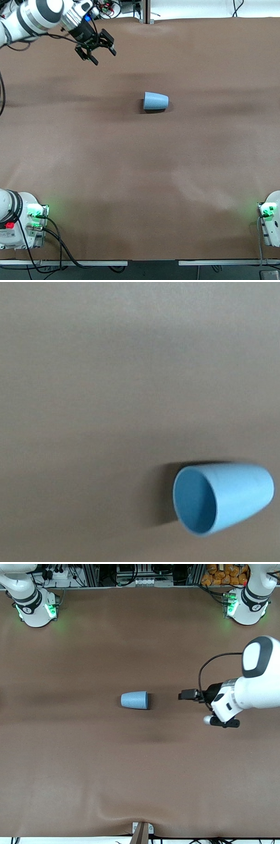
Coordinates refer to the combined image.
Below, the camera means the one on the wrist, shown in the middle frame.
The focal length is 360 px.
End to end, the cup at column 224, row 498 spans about 12.0 centimeters.
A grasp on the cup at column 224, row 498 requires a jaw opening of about 7.0 centimeters.
